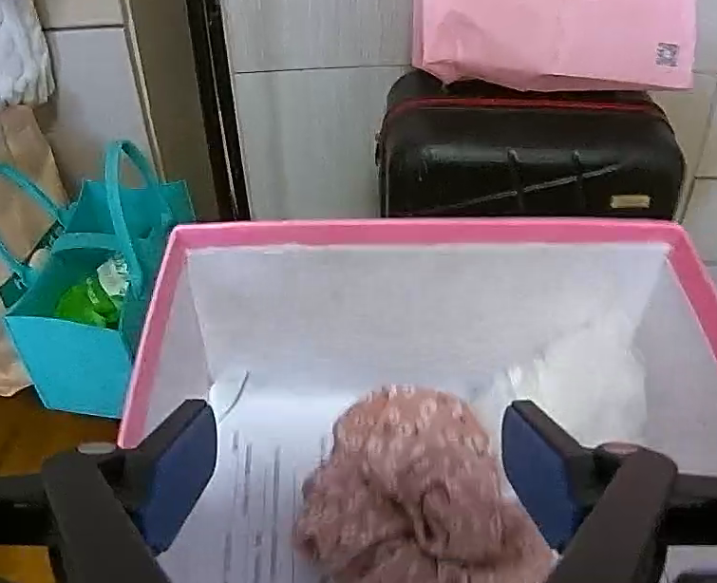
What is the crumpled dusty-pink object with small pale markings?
It is a piece of patterned cloth.

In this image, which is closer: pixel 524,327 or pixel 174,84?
pixel 524,327

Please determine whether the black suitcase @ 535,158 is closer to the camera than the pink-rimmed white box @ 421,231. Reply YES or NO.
NO

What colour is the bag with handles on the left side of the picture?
The bag is turquoise.

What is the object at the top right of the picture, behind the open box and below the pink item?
a black suitcase

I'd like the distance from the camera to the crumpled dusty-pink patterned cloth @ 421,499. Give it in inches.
9.7

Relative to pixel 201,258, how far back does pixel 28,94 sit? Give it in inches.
26.3

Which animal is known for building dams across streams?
Beavers are known for building dams across streams.

